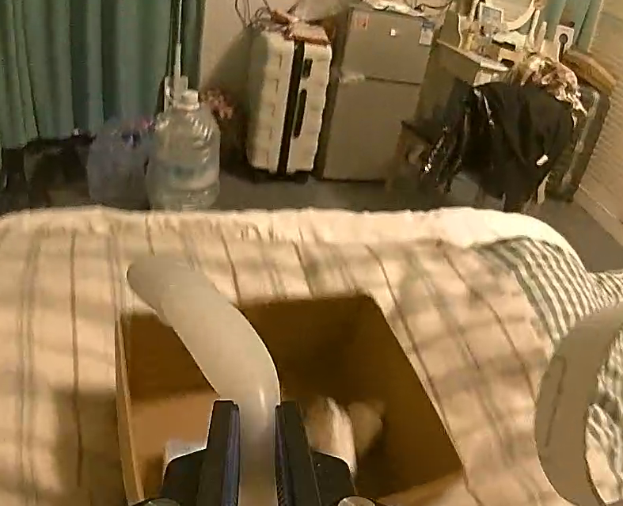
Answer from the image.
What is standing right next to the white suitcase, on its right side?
A small grey fridge is standing next to the suitcase.
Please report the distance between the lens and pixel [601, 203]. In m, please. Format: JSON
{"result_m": 2.51}
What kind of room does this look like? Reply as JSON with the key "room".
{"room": "bedroom"}
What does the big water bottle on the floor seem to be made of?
It seems to be made of clear plastic.
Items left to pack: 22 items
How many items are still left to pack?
22 items
